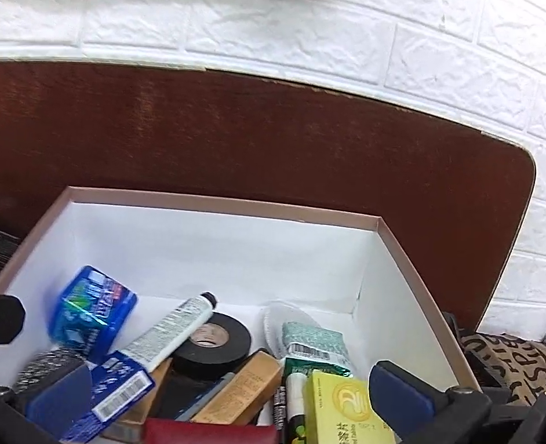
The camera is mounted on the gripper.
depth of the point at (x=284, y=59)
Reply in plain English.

The camera is 40 centimeters from the point at (x=284, y=59).

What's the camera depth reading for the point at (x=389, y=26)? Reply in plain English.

I'd estimate 40 centimeters.

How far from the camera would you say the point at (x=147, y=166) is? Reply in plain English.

Around 40 centimeters.

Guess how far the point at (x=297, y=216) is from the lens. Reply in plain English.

Close to 42 centimeters.

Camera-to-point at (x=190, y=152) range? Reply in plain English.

39 centimeters or so.

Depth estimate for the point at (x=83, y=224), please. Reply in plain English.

The camera is 39 centimeters from the point at (x=83, y=224).

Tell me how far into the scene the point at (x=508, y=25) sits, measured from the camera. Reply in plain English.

Around 40 centimeters.

